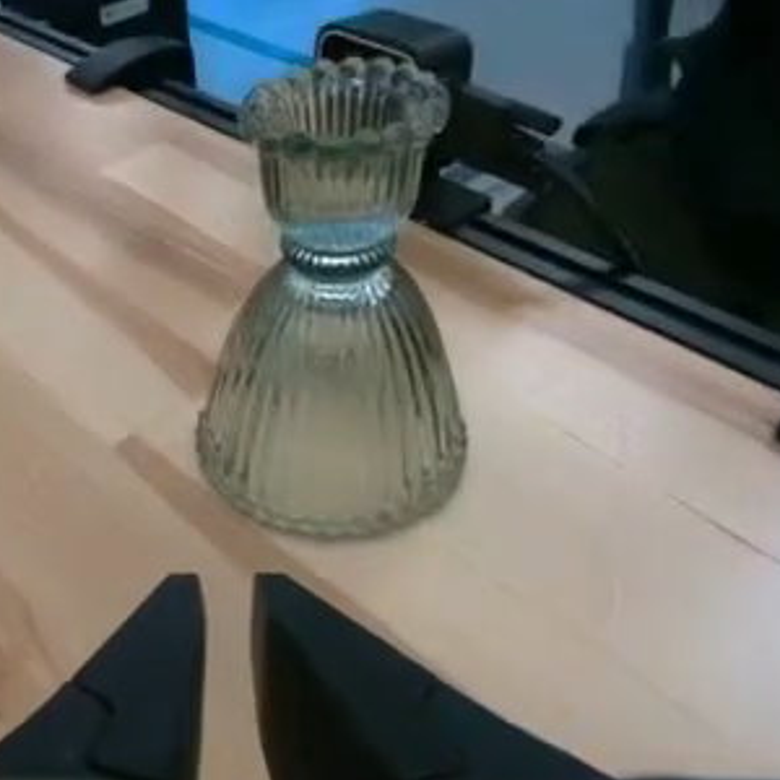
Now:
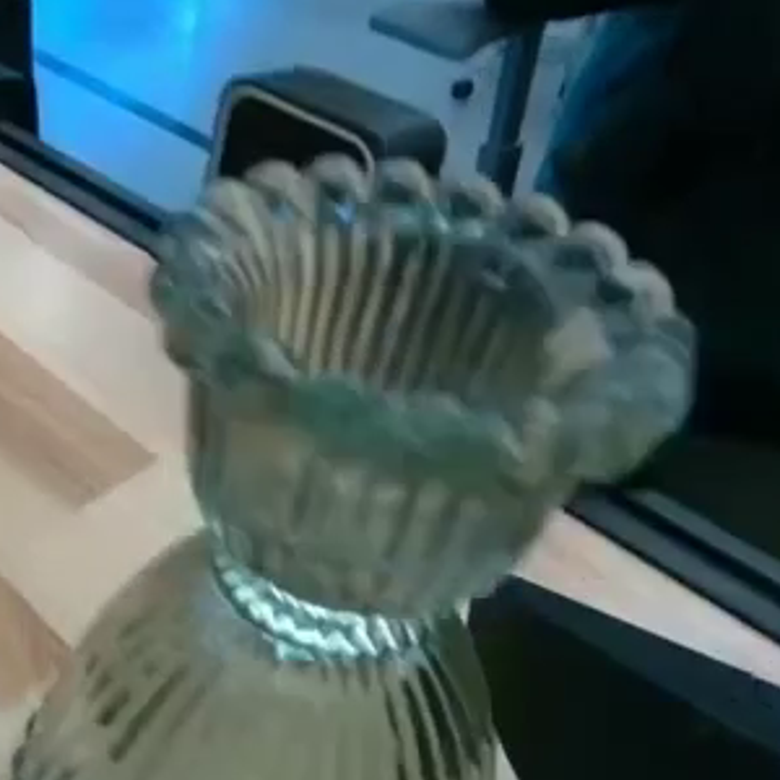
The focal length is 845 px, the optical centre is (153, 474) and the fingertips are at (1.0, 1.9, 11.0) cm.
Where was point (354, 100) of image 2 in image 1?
[404, 28]
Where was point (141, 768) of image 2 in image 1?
[265, 377]
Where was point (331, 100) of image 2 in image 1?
[387, 30]
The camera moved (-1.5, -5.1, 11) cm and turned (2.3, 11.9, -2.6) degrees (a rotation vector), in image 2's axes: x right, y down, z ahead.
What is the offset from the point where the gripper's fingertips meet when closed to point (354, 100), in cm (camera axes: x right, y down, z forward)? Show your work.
Same point in image 1: (404, 28)
Lens distortion: small
With the camera's turn undone = (404, 28) rotated by (-2.3, -11.9, 2.6) degrees = (236, 94)
Parallax in x = 236 - 354 = -118 px
Pixels from centre = 236 - 153 = 83 px
Depth = (focal length · move right - pixels from centre · move ahead) / parallax = (845 · (-1.5) - 83 · 11) / (-118) = (-1267.5 - 913) / (-118) = -2180.5 / (-118) = 18.5 cm
Right of the camera = (x - centre x) · depth / focal length = (354 - 153) · 18.5 / 845 = 4.4 cm
Down from the camera = (y - centre y) · depth / focal length = (100 - 474) · 18.5 / 845 = -8.2 cm
Offset = (right, down, depth) - fingertips = (4.4, -8.2, 18.5) - (1.0, 1.9, 11.0) = (3.4, -10.1, 7.5) cm
Between the fingers? no
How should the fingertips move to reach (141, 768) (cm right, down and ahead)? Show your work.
Same point in image 1: (265, 377)
Lens distortion: small
With the camera's turn undone = (265, 377) rotated by (-2.3, -11.9, 2.6) degrees = (92, 413)
Parallax in y = 413 - 768 = -355 px
Pixels from centre = 413 - 474 = -61 px
Depth = (focal length · move down - pixels from centre · move ahead) / parallax = (845 · (-5.1) - (-61) · 11) / (-355) = (-4309.5 - (-671)) / (-355) = -3638.5 / (-355) = 10.2 cm
Right of the camera = (x - centre x) · depth / focal length = (141 - 153) · 10.2 / 845 = -0.1 cm
Down from the camera = (y - centre y) · depth / focal length = (768 - 474) · 10.2 / 845 = 3.5 cm
Offset = (right, down, depth) - fingertips = (-0.1, 3.5, 10.2) - (1.0, 1.9, 11.0) = (-1.1, 1.6, -0.8) cm
Between the fingers? maybe
